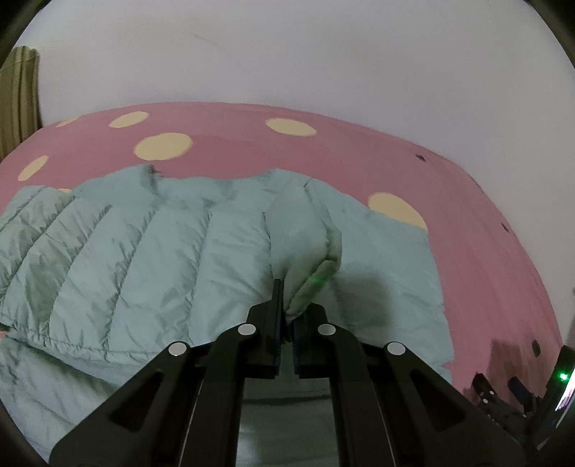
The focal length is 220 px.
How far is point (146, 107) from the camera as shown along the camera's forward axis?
436mm

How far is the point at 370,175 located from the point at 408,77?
1.308ft

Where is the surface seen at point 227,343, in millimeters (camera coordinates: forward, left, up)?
(69, 23, -38)

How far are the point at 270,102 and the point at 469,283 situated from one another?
1.985ft

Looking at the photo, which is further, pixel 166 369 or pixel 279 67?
pixel 279 67

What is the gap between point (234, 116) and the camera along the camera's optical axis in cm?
43.8

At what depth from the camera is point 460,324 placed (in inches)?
8.14

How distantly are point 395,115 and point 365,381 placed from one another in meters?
0.697

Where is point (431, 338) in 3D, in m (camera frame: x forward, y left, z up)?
(0.163, -0.134, -0.097)

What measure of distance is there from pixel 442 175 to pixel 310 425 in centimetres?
67.3

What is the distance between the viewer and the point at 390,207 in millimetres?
330

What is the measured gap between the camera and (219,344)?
0.224 feet

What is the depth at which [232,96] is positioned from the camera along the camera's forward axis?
0.488m

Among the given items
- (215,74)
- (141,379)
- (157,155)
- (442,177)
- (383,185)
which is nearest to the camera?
(141,379)

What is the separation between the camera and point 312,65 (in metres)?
0.440

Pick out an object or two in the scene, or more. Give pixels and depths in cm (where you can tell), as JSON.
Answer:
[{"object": "pale green quilted jacket", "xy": [151, 252]}, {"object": "white wall", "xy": [288, 54], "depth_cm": 41.6}, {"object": "striped curtain", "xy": [18, 93]}, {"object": "pink bed cover", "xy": [485, 234]}]

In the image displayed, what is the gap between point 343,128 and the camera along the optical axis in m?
0.519

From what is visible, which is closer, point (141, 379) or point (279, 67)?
point (141, 379)
